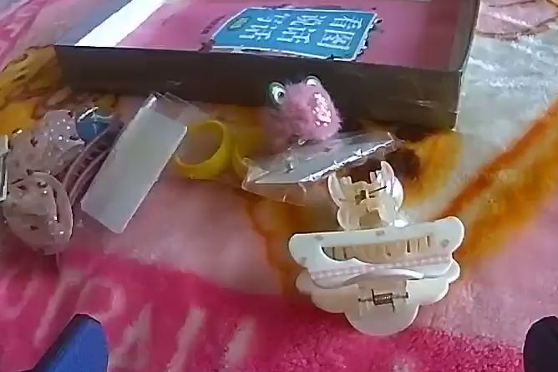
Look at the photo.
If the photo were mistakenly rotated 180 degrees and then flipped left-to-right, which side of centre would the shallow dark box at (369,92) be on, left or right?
Right
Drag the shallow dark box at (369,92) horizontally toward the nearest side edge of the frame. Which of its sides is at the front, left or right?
Right
